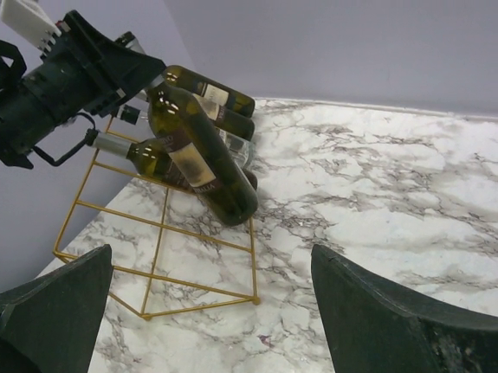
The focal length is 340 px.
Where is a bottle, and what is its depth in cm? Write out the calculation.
Location: (184, 131)
Opposite edges: (152, 82), (244, 221)
Apparent size = sqrt((244 - 152)^2 + (221 - 82)^2) = 167 px
Real size ≈ 22.7 cm
Depth = focal length * real size / apparent size = 340 * 22.7 / 167 = 46.2 cm
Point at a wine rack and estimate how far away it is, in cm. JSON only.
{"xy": [256, 300], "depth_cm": 49.7}
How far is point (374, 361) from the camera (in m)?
0.085
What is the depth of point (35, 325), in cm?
9.1
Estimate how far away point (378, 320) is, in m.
0.082
